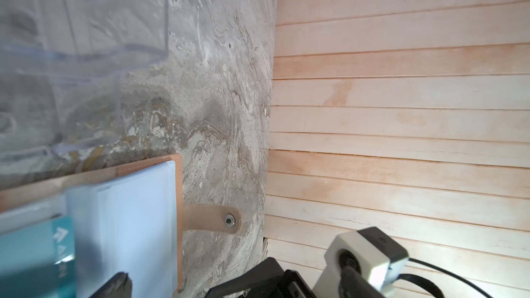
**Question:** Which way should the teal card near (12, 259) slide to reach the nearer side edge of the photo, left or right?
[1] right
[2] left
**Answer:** 2

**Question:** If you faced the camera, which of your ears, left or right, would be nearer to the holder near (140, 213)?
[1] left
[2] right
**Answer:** 2

